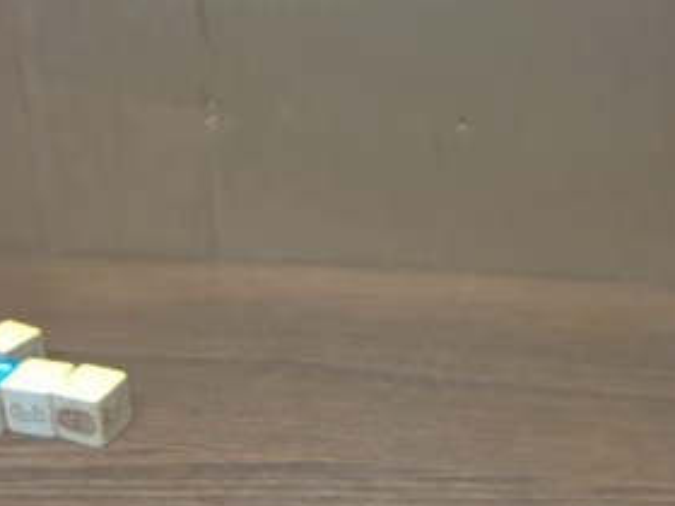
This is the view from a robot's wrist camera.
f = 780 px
What depth does the camera see the spot at pixel (411,6) at? In inches, please. 22.0
What depth does the camera see the spot at pixel (374,401) at? In inches, please. 18.1
What depth does the camera see the spot at pixel (543,345) at? In inches, please. 20.6
